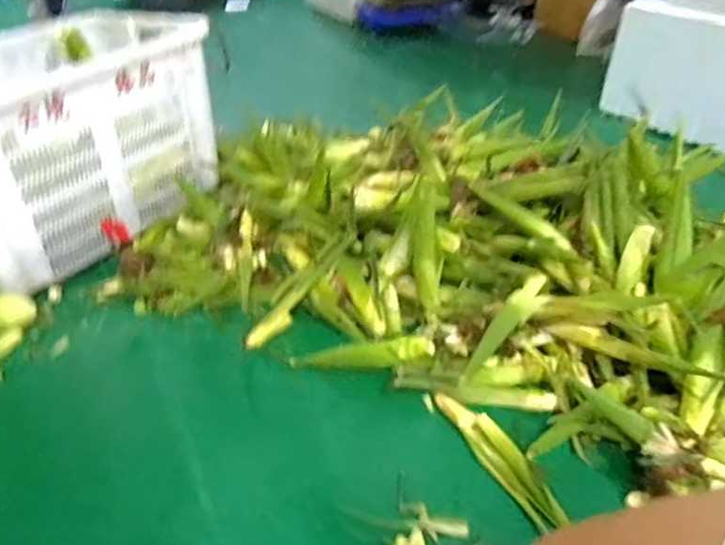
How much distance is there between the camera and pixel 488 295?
3.163 ft

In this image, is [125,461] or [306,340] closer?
[125,461]

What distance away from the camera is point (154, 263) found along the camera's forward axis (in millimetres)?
1031

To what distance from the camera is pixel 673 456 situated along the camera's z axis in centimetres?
69.8

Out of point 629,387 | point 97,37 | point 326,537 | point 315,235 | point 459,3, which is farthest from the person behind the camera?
point 459,3

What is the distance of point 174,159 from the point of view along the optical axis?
118.4 centimetres

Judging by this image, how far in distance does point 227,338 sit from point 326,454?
0.287 m

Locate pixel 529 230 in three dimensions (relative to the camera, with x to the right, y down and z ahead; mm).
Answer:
(281, -66, 995)

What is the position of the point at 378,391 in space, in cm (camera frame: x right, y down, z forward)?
(2.4, 18.5, 84.1)

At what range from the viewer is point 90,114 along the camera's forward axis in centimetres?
101.1

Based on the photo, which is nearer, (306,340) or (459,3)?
(306,340)

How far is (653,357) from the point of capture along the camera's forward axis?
0.782 m

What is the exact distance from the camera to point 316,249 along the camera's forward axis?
103.3 centimetres

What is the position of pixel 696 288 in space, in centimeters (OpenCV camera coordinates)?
(47.0, 2.9, 83.8)

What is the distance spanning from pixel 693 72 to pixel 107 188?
164.0cm

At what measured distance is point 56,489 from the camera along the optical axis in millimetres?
724

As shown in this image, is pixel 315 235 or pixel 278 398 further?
pixel 315 235

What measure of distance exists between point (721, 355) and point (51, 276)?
3.597 ft

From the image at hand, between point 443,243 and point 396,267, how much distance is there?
0.288 feet

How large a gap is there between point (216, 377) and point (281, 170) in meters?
0.545

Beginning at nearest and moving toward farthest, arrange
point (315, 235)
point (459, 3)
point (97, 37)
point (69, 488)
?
point (69, 488), point (315, 235), point (97, 37), point (459, 3)

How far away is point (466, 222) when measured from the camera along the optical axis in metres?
1.033
